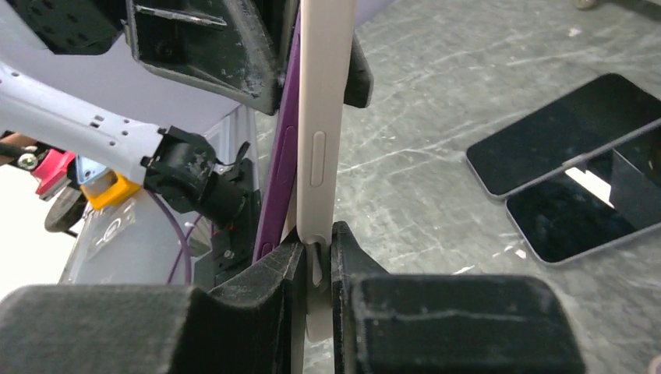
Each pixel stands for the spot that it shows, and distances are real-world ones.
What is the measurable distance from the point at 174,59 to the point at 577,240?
286 mm

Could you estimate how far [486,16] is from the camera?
0.450m

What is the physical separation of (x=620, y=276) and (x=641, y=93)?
15.7cm

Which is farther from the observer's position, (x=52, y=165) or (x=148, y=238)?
(x=52, y=165)

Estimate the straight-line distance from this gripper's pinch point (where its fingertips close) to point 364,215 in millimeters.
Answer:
235

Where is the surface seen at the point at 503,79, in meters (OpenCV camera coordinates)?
(0.187, -0.119, 0.377)

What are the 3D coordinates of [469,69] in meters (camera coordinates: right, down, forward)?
(0.163, -0.142, 0.413)

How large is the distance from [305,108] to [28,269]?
299.9 centimetres

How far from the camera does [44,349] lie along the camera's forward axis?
0.097 feet

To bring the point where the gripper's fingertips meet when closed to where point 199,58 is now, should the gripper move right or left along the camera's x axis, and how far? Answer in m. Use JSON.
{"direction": "left", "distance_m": 0.050}

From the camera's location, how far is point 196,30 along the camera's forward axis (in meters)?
0.133

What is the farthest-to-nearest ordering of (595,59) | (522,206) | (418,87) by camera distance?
(418,87) → (595,59) → (522,206)

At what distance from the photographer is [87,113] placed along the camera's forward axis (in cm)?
37.8

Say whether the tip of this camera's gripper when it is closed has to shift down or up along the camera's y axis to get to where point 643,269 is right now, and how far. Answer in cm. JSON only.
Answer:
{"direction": "down", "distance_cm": 3.8}

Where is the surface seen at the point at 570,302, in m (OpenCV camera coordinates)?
(0.165, 0.083, 0.236)

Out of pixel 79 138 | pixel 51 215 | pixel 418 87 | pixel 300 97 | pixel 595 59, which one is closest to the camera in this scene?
pixel 300 97

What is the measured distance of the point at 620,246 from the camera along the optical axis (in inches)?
9.38

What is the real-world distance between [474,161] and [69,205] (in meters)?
1.722

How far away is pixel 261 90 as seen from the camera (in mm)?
110

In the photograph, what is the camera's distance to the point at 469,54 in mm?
428

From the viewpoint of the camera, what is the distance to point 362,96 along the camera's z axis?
13.2 cm

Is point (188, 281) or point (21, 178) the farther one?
point (21, 178)

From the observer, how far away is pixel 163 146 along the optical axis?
41.0cm

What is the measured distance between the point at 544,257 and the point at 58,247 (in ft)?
9.835

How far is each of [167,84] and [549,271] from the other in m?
0.685

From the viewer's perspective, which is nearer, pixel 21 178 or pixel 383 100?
pixel 383 100

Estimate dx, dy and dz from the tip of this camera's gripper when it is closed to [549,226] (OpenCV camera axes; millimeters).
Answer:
(173, 13, 115)
